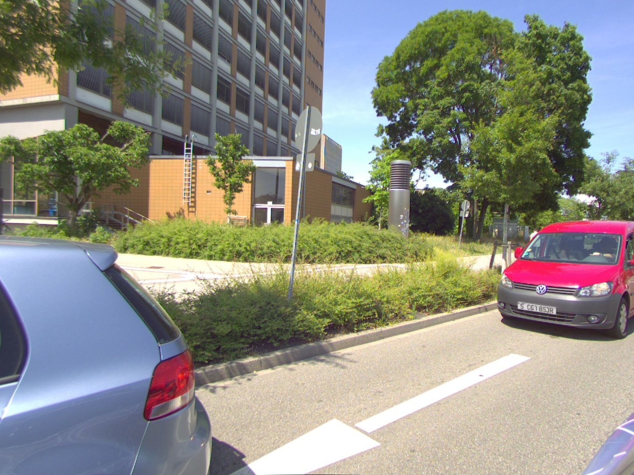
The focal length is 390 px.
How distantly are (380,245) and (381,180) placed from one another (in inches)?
258

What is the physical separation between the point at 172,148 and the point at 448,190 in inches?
886

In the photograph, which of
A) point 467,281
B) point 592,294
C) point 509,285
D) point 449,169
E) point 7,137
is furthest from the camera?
point 449,169

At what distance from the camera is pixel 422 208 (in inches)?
1628

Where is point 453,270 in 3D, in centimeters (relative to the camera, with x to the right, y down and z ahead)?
(292, 69, 846)

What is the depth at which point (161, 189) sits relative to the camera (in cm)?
2427

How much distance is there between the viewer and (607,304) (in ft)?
18.5

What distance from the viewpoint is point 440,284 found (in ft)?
24.0

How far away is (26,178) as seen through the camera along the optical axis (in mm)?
18884

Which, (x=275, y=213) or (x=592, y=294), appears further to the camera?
(x=275, y=213)

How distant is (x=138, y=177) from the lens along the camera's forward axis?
24.6 metres

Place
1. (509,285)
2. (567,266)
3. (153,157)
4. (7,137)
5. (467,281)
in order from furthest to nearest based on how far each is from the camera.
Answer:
(153,157)
(7,137)
(467,281)
(509,285)
(567,266)

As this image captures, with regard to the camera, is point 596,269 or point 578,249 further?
point 578,249

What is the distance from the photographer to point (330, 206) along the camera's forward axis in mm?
27920

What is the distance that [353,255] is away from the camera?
15.0m

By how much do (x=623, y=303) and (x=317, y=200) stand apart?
2065 cm

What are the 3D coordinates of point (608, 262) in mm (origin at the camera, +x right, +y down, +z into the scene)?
(4529, 367, 6143)

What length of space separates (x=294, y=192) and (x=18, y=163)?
13.8m

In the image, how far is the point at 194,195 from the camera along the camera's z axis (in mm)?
23721

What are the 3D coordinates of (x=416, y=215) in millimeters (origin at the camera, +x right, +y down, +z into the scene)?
(10771, -2331, 42526)

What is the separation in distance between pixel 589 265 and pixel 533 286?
905 millimetres

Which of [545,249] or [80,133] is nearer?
[545,249]

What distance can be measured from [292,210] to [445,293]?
50.2ft
